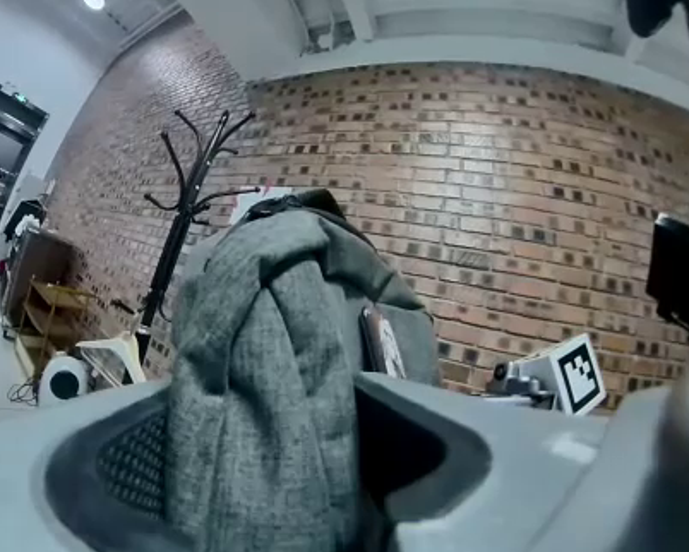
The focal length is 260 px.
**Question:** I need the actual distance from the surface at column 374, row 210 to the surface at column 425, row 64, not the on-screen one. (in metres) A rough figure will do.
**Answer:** 0.9 meters

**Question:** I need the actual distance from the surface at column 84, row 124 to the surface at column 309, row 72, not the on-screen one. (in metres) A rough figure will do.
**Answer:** 4.4 meters

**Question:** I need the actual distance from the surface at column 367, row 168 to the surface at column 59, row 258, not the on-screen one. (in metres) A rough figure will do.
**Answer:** 2.6 meters

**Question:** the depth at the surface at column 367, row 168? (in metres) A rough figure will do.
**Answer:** 1.0 meters

